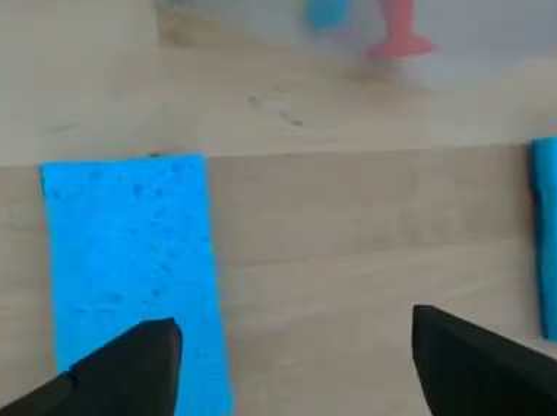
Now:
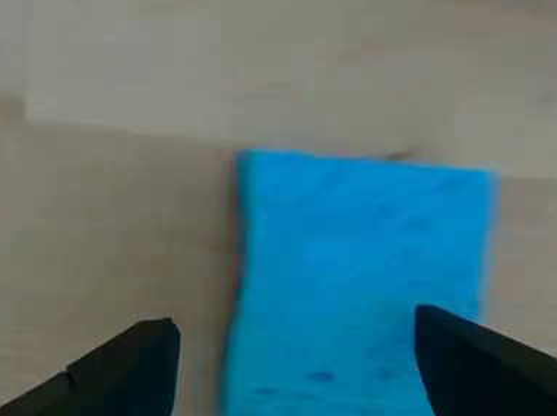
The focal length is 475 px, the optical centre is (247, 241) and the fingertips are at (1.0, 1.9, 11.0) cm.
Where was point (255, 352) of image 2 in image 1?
[66, 290]
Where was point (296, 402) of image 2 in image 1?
[99, 315]
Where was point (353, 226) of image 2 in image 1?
[117, 202]
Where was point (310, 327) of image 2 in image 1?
[100, 269]
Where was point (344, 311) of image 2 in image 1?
[121, 256]
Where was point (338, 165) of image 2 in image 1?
[100, 165]
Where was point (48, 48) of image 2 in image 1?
out of view
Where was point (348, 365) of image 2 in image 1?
[131, 288]
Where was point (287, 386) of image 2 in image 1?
[91, 306]
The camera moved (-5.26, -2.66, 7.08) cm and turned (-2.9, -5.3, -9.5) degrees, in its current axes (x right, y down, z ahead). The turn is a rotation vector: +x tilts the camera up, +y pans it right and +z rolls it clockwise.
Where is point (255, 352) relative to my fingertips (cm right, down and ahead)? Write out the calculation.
Same point in image 1: (66, 290)
Lens distortion: small
Corrected for the turn = (66, 290) rotated by (2.9, 5.3, 9.5) degrees = (112, 239)
Shift in x = 112 − 255 = -143 px
Pixels from centre = 112 − 247 = -135 px
Depth = (focal length × move right − pixels from centre × move ahead) / shift = (475 × (-5.26) − (-135) × 7.08) / (-143) = (-2498.5 − (-955.8)) / (-143) = -1542.7 / (-143) = 10.8 cm
Right of the camera = (x − centre x) × depth / focal length = (255 − 247) × 10.8 / 475 = 0.2 cm
Down from the camera = (y − centre y) × depth / focal length = (352 − 241) × 10.8 / 475 = 2.5 cm
Offset = (right, down, depth) − fingertips = (0.2, 2.5, 10.8) − (1.0, 1.9, 11.0) = (-0.8, 0.6, -0.2) cm
Between the fingers? yes
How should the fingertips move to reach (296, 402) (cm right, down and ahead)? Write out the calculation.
Same point in image 1: (99, 315)
Lens distortion: small
Corrected for the turn = (99, 315) rotated by (2.9, 5.3, 9.5) degrees = (139, 268)
Shift in x = 139 − 296 = -157 px
Pixels from centre = 139 − 247 = -108 px
Depth = (focal length × move right − pixels from centre × move ahead) / shift = (475 × (-5.26) − (-108) × 7.08) / (-157) = (-2498.5 − (-764.64)) / (-157) = -1733.86 / (-157) = 11.0 cm
Right of the camera = (x − centre x) × depth / focal length = (296 − 247) × 11.0 / 475 = 1.1 cm
Down from the camera = (y − centre y) × depth / focal length = (402 − 241) × 11.0 / 475 = 3.7 cm
Offset = (right, down, depth) − fingertips = (1.1, 3.7, 11.0) − (1.0, 1.9, 11.0) = (0.1, 1.8, 0.0) cm
Between the fingers? no
